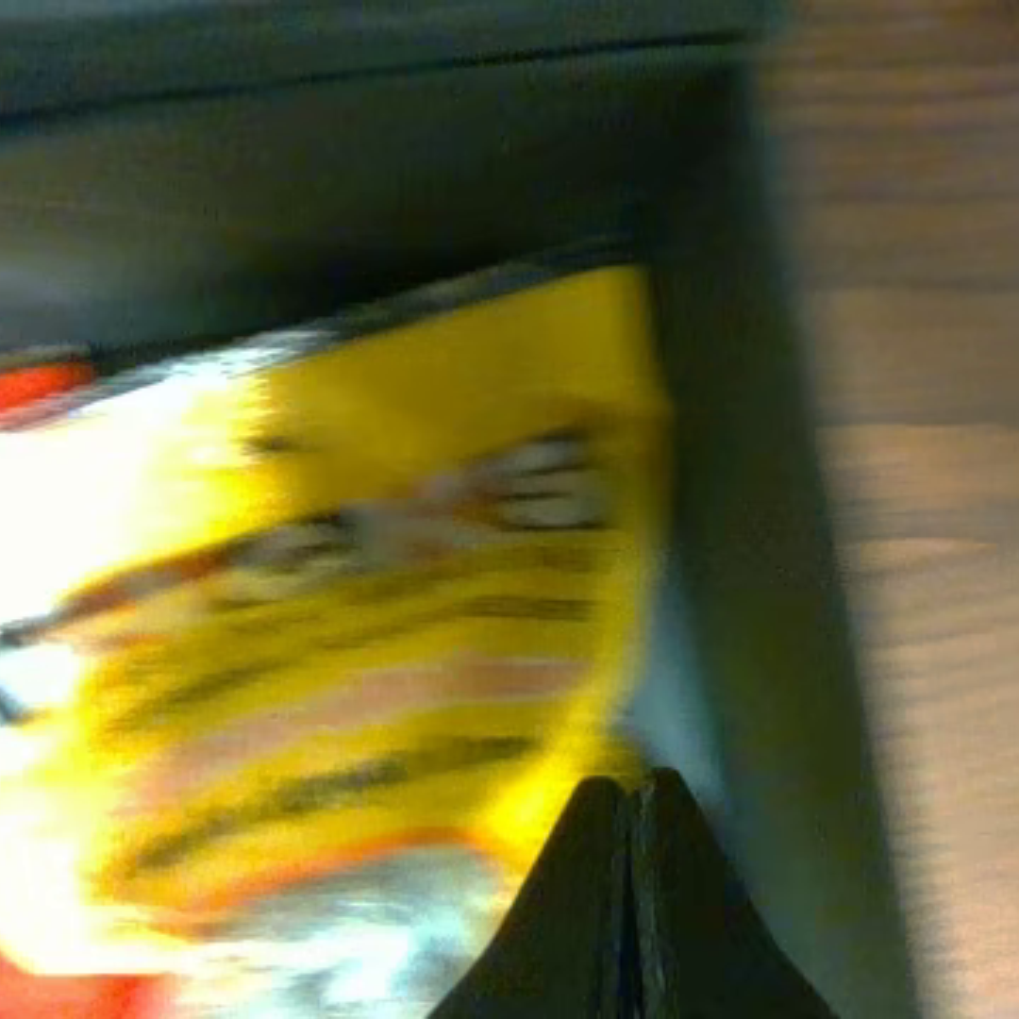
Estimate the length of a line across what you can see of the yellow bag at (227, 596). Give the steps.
Real size ≈ 6.7 cm
Edge pixels: (162, 367), (308, 879)
Size in the image = sqrt((308 - 162)^2 + (879 - 367)^2) = 532 px
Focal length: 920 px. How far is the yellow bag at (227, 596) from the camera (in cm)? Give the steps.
Depth = focal length * real size / size in the image = 920 * 6.7 / 532 = 11.6 cm
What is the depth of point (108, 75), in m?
0.069
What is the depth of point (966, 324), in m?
0.170
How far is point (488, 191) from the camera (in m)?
0.101
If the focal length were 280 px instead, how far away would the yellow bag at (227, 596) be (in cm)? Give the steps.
Depth = focal length * real size / size in the image = 280 * 6.7 / 532 = 3.5 cm
